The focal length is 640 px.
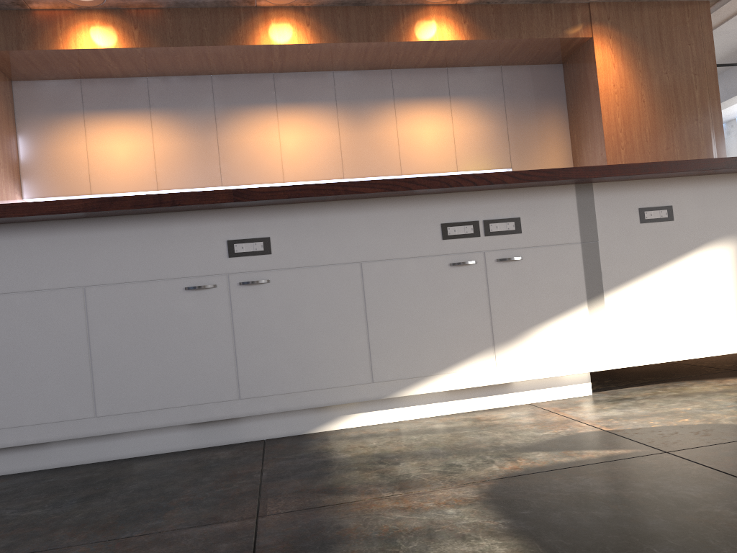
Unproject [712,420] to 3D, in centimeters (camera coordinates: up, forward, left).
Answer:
(-42, 206, -102)

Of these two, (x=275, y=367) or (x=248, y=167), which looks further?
(x=248, y=167)

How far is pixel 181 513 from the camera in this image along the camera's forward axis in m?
1.63

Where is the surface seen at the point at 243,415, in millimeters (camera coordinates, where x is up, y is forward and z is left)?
(-480, 2441, 582)

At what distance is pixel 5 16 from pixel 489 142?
368 cm

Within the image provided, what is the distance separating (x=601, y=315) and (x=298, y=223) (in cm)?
133

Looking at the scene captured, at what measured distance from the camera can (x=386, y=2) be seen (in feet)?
15.6

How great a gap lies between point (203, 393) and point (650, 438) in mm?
1577

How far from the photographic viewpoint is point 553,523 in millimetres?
1307

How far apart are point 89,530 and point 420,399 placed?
4.48 ft

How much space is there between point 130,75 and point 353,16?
1774 mm

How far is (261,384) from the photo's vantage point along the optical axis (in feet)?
8.06

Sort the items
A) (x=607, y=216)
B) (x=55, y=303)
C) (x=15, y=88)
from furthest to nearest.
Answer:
(x=15, y=88), (x=607, y=216), (x=55, y=303)

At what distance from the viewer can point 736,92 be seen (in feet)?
36.2

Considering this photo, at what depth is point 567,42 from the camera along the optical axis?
514cm

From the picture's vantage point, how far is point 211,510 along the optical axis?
1.64 meters

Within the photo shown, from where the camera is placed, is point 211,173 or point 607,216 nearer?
point 607,216

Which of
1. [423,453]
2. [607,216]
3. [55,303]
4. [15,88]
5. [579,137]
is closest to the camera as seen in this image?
[423,453]

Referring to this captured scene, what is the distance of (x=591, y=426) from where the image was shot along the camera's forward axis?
216 centimetres

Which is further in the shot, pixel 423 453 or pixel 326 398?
pixel 326 398

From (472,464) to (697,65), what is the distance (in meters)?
4.71

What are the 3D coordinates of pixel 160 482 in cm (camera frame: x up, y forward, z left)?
(-60, 199, 73)

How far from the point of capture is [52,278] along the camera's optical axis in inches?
91.9
